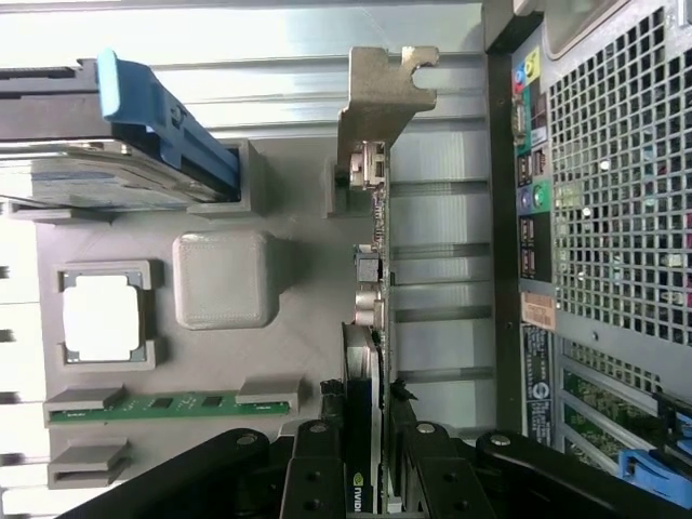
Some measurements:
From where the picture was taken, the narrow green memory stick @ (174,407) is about 10 in away.
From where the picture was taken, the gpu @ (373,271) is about 6 in away.
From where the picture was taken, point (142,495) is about 3 in away.
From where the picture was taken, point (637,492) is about 3 in away.
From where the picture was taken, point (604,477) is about 3 in away.
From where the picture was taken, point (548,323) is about 9 in away.
